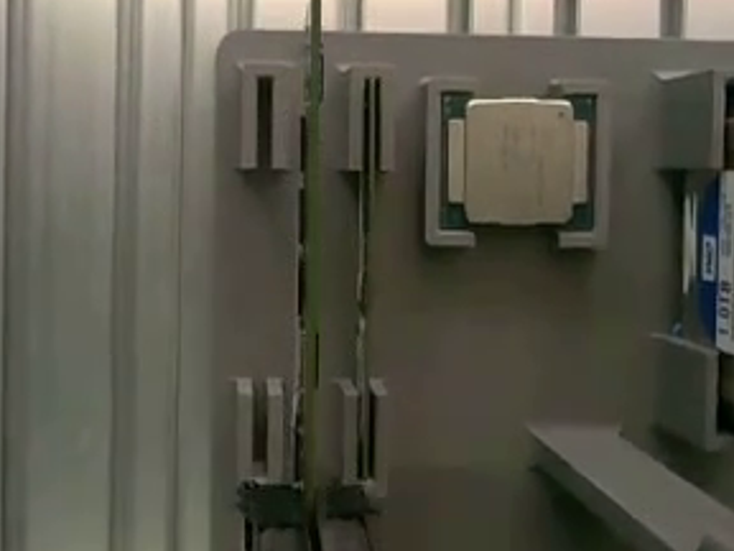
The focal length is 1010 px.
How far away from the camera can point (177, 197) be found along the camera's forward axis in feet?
1.175

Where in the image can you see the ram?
(314, 266)

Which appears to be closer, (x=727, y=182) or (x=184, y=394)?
(x=727, y=182)

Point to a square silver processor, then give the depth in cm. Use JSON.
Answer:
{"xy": [513, 161], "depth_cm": 35.3}

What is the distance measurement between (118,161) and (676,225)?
205mm

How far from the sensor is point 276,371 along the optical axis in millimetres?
360

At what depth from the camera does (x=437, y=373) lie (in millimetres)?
370

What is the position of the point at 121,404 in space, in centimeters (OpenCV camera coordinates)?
(-9.0, 4.7, 36.2)

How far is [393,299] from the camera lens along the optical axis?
0.365 meters

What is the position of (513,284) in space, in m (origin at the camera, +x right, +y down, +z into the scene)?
(0.052, 0.003, 0.371)

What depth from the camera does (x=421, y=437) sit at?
371mm

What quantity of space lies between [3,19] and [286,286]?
140mm

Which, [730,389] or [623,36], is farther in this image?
[623,36]

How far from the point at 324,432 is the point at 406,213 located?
83mm

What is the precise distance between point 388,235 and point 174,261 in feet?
0.255

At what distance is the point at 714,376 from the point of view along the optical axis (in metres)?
0.346

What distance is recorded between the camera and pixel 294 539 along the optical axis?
138mm

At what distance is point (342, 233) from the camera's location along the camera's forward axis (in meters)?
0.360
